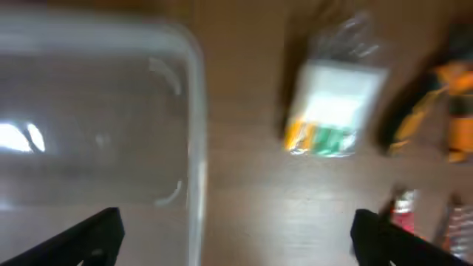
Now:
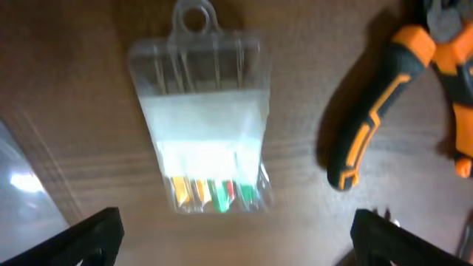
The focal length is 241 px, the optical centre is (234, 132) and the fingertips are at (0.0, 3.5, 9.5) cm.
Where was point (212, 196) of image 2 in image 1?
[322, 140]
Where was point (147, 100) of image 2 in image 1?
[319, 62]
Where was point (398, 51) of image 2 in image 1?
[432, 78]
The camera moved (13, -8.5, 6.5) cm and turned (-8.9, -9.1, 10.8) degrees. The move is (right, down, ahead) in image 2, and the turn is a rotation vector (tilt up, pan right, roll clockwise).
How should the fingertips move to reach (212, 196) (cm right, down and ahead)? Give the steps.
In image 1: (322, 140)
Lens distortion: small
Corrected for the turn = (322, 140) rotated by (8.9, 9.1, -10.8) degrees = (366, 80)
Disparity in x = 366 - 212 = 154 px
Pixels from centre = 366 - 234 = 132 px
Depth = (focal length × move right - pixels from centre × move ahead) / disparity = (241 × 13 - 132 × 6.5) / 154 = (3133 - 858) / 154 = 2275 / 154 = 14.8 cm
Right of the camera = (x - centre x) × depth / focal length = (212 - 234) × 14.8 / 241 = -1.4 cm
Down from the camera = (y - centre y) × depth / focal length = (196 - 132) × 14.8 / 241 = 3.9 cm
From the fingertips = (right, down, depth) - fingertips = (-1.4, 3.9, 14.8) - (0.0, 3.5, 9.5) = (-1.4, 0.4, 5.3) cm
Is that point where the fingertips would close? no
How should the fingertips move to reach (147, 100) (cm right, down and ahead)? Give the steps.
In image 1: (319, 62)
Lens distortion: small
Corrected for the turn = (319, 62) rotated by (8.9, 9.1, -10.8) degrees = (351, -9)
Disparity in x = 351 - 147 = 204 px
Pixels from centre = 351 - 234 = 117 px
Depth = (focal length × move right - pixels from centre × move ahead) / disparity = (241 × 13 - 117 × 6.5) / 204 = (3133 - 760.5) / 204 = 2372.5 / 204 = 11.6 cm
Right of the camera = (x - centre x) × depth / focal length = (147 - 234) × 11.6 / 241 = -4.2 cm
Down from the camera = (y - centre y) × depth / focal length = (100 - 132) × 11.6 / 241 = -1.5 cm
From the fingertips = (right, down, depth) - fingertips = (-4.2, -1.5, 11.6) - (0.0, 3.5, 9.5) = (-4.2, -5.0, 2.1) cm
Is that point where the fingertips would close? no
